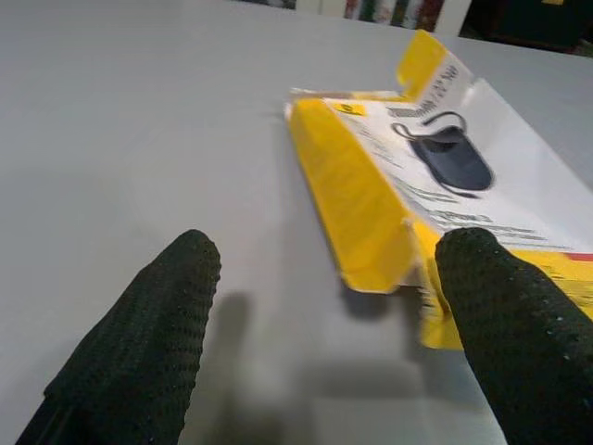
**Say which is more distant from the camera: the surface at (564, 278) or the surface at (139, 312).**
surface at (564, 278)

**Could you check which is nearer to the camera, the surface at (184, 336) or the surface at (510, 180)?**
surface at (184, 336)

**Taking depth into account, what's the distance between the surface at (510, 180) and the surface at (184, 336), in cm? Leave out the unit.**
18.5

**For this image, determine the depth of the surface at (182, 374). (in cm) Leave out the unit.**
7.3

**What's the range from the camera to the surface at (537, 322), in cm? Leave out the unit.**
6.4

